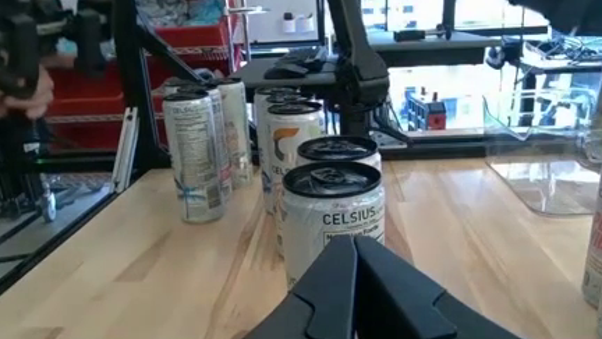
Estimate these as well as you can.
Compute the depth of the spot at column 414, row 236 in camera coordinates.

~0.506 metres.

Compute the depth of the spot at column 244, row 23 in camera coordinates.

~3.087 metres.

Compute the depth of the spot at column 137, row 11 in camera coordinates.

~0.734 metres.

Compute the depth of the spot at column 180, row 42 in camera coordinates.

~2.656 metres.

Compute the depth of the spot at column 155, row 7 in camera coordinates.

~2.720 metres.

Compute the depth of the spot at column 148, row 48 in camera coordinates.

~0.737 metres.

